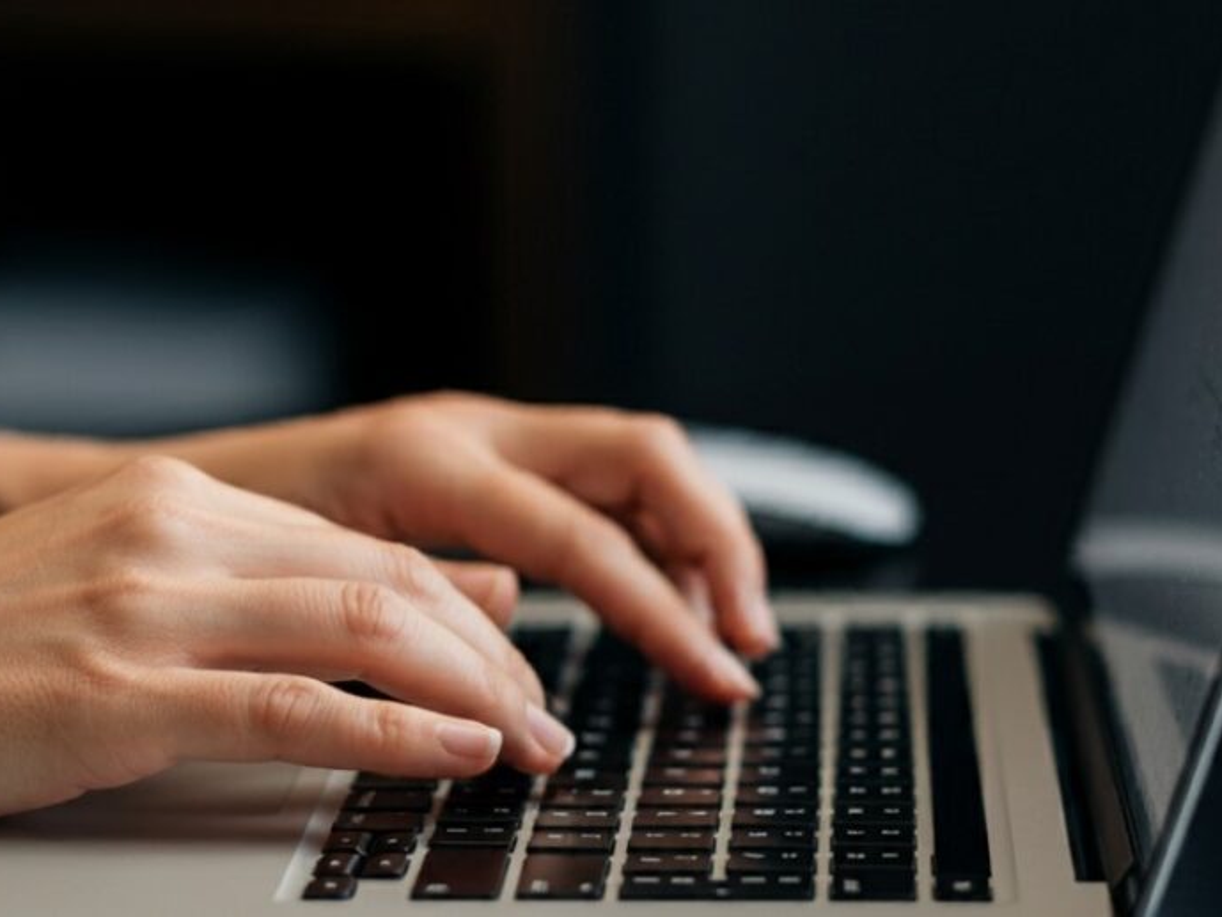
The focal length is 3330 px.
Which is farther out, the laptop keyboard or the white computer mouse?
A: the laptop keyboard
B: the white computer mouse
B
